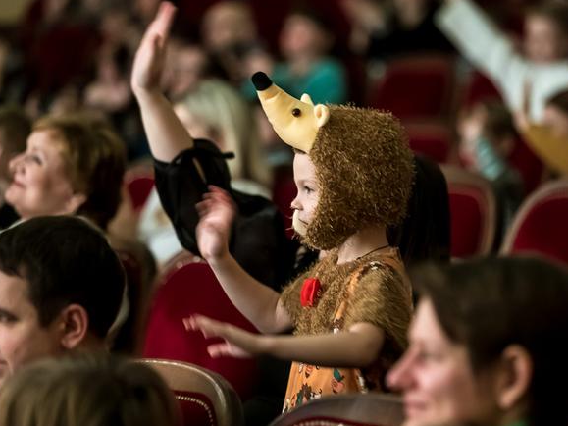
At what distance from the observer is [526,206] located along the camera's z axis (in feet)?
17.5

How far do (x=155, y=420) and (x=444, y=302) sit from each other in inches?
14.6

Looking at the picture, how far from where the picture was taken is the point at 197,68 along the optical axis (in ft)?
30.6

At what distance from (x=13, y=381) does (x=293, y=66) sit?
8190mm

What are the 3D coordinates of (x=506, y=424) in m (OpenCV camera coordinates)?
(0.23, 0.22, 2.52)

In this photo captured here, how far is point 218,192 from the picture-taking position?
4331 mm

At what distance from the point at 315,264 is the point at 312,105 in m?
0.36

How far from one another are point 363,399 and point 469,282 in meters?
0.47

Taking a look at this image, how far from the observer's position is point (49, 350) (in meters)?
3.56

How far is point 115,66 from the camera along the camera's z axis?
11.3 meters

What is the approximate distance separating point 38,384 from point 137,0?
1103 centimetres

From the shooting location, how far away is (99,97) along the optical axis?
36.8 feet

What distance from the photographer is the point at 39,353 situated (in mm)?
3546

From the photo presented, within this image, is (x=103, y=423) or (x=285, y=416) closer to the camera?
(x=103, y=423)

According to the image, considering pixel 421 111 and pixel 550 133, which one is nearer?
pixel 550 133

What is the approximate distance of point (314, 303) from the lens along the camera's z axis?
375 centimetres

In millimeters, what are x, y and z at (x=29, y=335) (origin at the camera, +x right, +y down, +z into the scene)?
(-375, 180, 3538)

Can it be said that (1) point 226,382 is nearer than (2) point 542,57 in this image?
Yes

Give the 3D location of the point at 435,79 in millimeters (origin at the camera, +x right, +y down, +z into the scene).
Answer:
(667, -591, 10593)

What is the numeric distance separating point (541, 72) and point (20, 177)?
4.57 metres

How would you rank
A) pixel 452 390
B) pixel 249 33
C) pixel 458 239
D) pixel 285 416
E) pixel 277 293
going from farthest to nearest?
1. pixel 249 33
2. pixel 458 239
3. pixel 277 293
4. pixel 285 416
5. pixel 452 390

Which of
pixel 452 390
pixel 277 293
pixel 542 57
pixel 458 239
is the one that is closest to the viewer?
pixel 452 390

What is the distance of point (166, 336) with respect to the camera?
479cm
